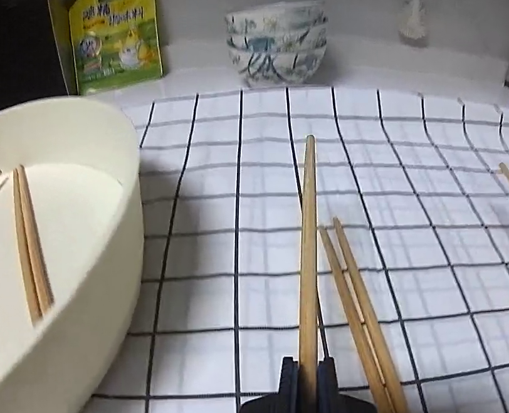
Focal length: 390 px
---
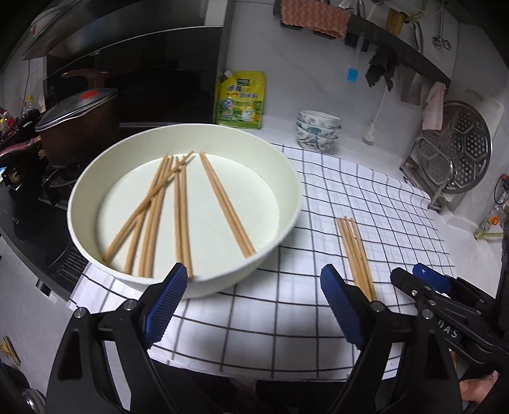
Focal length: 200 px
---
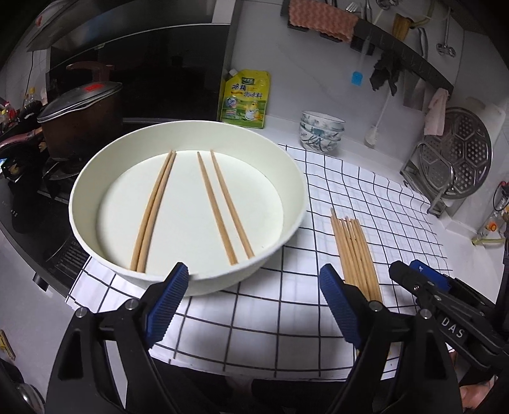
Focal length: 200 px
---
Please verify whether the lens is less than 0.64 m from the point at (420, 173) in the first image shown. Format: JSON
{"answer": true}
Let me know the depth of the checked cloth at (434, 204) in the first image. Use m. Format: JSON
{"answer_m": 0.280}
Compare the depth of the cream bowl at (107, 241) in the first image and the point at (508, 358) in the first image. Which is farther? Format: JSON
{"answer": "point at (508, 358) in the first image"}
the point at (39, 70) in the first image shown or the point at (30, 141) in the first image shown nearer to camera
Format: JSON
{"answer": "point at (30, 141) in the first image shown"}
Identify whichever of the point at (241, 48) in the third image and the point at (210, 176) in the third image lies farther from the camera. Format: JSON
{"answer": "point at (241, 48) in the third image"}
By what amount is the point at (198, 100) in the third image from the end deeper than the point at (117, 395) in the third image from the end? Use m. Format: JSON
{"answer_m": 0.220}
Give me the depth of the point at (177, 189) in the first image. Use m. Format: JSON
{"answer_m": 0.300}
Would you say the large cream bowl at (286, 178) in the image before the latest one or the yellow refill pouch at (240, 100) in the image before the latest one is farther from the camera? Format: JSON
{"answer": "yellow refill pouch"}
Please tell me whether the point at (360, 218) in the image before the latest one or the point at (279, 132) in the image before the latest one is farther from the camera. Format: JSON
{"answer": "point at (279, 132) in the image before the latest one"}
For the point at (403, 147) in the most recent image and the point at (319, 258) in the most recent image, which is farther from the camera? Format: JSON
{"answer": "point at (403, 147) in the most recent image"}
